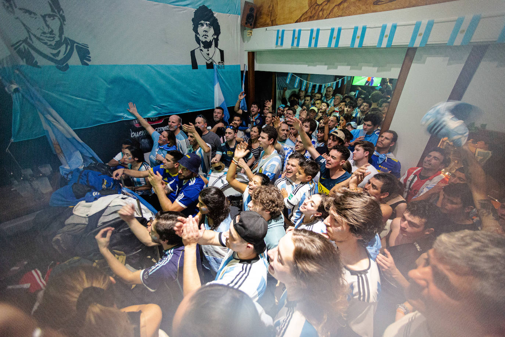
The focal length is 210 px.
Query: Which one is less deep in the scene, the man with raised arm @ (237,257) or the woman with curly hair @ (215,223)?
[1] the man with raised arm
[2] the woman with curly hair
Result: [1] the man with raised arm
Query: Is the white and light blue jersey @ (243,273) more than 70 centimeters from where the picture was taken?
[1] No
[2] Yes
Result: [2] Yes
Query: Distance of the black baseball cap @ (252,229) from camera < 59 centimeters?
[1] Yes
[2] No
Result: [2] No
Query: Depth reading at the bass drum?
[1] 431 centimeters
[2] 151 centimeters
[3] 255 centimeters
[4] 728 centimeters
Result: [3] 255 centimeters
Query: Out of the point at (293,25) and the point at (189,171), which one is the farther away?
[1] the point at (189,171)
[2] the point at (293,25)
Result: [2] the point at (293,25)
